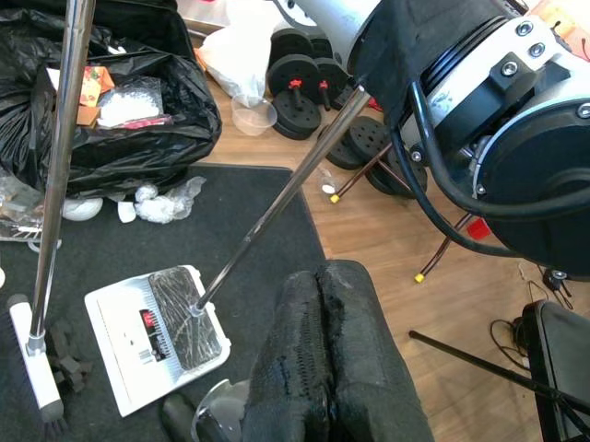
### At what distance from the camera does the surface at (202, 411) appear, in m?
Approximately 0.565 meters

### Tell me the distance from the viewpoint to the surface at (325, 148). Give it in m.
Approximately 0.515 meters

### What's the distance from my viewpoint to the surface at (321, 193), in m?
Approximately 1.336 meters

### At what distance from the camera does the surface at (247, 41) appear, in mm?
Approximately 1307 millimeters

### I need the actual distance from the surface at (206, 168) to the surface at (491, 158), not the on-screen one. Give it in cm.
Approximately 104.7 centimeters

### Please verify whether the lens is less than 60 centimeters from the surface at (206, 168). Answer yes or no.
No

